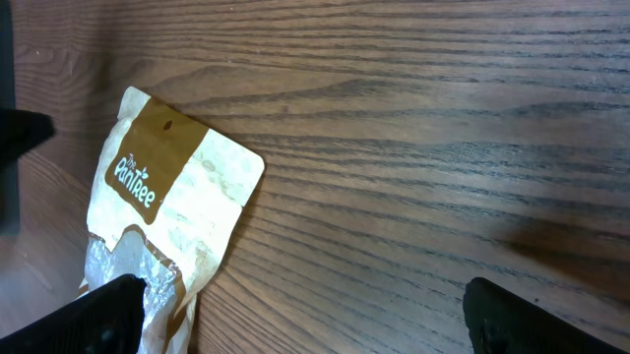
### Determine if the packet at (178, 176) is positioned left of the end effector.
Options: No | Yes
Yes

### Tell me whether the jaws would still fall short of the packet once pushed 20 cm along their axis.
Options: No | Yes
No

